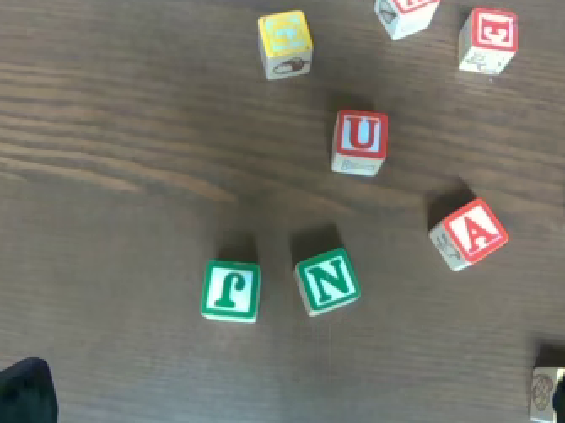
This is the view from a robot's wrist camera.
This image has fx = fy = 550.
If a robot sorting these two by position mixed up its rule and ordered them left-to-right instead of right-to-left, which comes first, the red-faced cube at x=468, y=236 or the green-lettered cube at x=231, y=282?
the green-lettered cube
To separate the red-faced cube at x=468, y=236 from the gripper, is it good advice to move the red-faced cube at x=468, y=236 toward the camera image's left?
no
